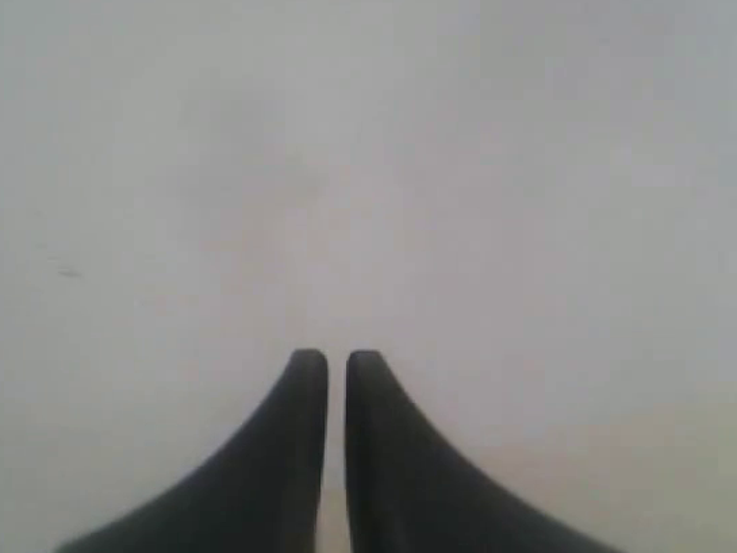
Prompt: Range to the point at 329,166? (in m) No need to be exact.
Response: 0.62

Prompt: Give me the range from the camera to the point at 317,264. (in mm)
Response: 660

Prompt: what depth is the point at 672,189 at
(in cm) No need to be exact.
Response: 75

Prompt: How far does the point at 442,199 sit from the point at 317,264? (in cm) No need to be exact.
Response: 14

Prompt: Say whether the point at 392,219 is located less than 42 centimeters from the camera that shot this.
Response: No

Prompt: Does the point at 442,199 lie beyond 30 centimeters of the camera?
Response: Yes

